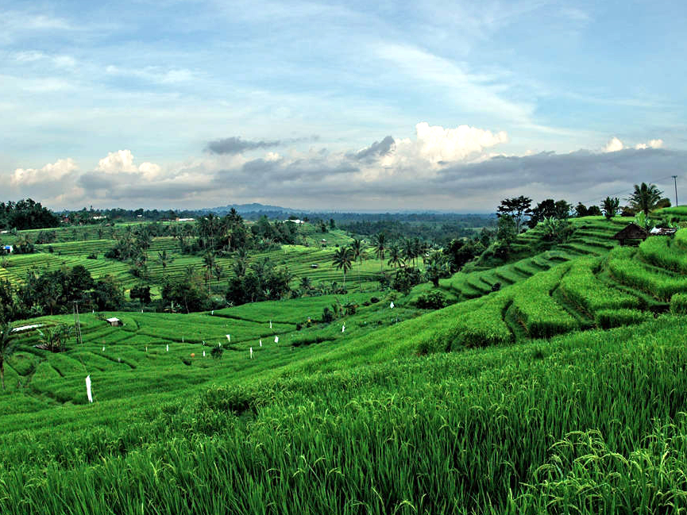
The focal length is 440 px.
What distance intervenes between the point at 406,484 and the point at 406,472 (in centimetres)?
8

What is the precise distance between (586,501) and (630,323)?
47.2 feet

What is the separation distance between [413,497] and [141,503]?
1740 mm

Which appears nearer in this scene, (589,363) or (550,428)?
(550,428)

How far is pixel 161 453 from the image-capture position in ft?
14.7

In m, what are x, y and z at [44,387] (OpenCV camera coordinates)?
(-24.03, 10.50, 35.27)

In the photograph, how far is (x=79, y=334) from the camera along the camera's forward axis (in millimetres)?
55697

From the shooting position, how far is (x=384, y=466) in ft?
10.1

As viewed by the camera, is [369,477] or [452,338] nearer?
[369,477]

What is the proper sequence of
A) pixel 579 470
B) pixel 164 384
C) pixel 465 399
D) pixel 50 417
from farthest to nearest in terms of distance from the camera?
pixel 164 384, pixel 50 417, pixel 465 399, pixel 579 470

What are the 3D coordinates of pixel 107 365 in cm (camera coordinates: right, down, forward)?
(-2385, 1094, 4443)

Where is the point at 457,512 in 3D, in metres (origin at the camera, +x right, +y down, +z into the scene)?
(0.68, 1.53, 2.68)

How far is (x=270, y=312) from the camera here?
232 feet

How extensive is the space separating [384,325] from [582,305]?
2193cm

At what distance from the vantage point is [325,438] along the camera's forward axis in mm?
3692

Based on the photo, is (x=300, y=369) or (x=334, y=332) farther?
(x=334, y=332)

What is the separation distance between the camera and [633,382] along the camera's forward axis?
4732 mm

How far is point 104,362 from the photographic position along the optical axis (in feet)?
149

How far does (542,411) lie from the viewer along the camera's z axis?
12.6 ft

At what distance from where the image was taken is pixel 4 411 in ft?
92.4

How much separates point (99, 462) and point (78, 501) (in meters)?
1.99

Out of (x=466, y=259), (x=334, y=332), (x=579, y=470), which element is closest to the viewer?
(x=579, y=470)

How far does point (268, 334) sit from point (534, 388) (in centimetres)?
5406
